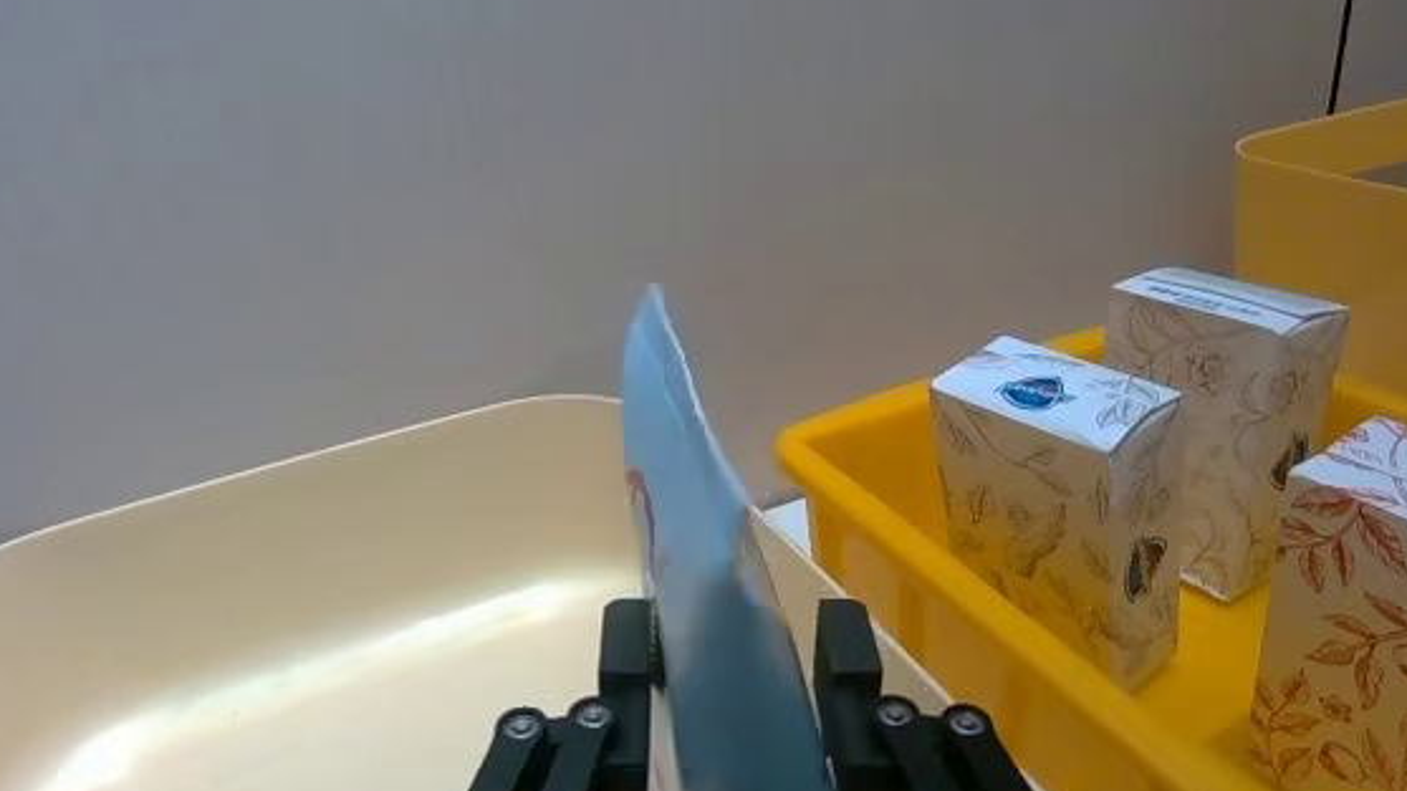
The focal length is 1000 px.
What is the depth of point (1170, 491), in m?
0.271
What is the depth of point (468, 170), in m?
0.331
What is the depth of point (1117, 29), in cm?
41.2
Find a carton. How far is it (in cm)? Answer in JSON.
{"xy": [1062, 446], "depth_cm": 25.6}
